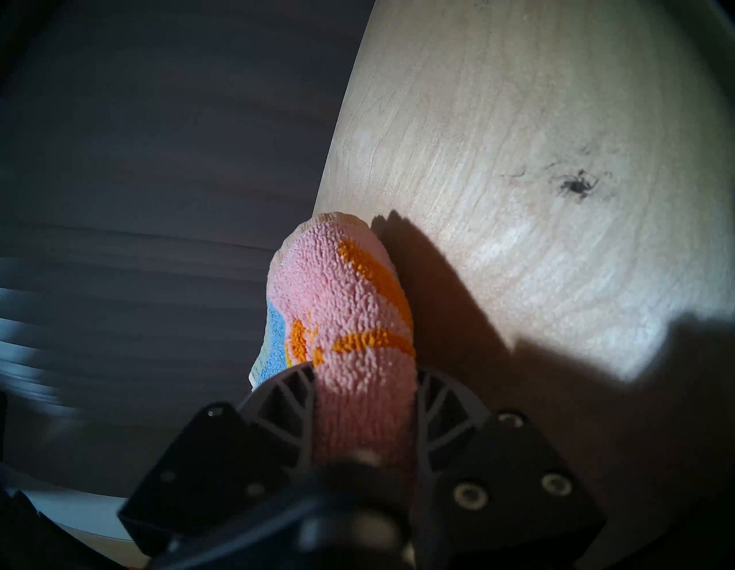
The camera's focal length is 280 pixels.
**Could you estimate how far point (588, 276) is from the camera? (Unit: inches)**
About 2.7 inches

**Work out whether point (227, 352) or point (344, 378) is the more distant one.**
Point (227, 352)

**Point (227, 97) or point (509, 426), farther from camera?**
Point (227, 97)

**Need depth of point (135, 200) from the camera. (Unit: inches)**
About 29.9 inches

